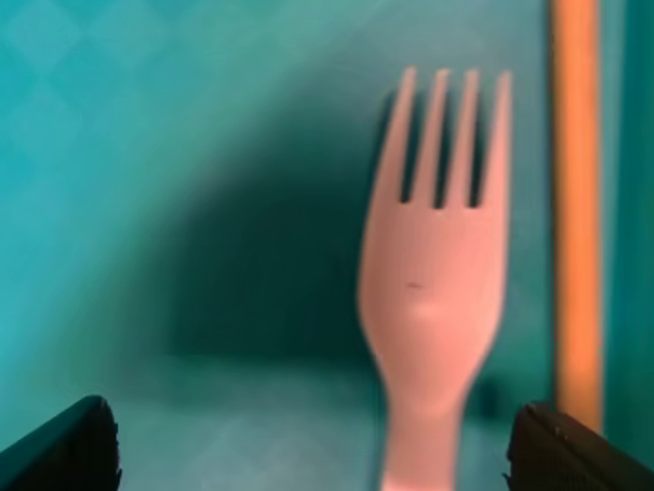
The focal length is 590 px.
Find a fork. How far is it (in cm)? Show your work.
Location: (433, 271)
Edges: (359, 303), (501, 311)
Apparent size = √((501 - 359)² + (311 - 303)²) = 142 px
Physical size ≈ 2.6 cm
Distance = focal length × physical size / apparent size = 590 × 2.6 / 142 = 10.8 cm
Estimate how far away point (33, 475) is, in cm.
6.9
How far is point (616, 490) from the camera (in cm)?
6.4
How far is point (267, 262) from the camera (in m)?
0.11
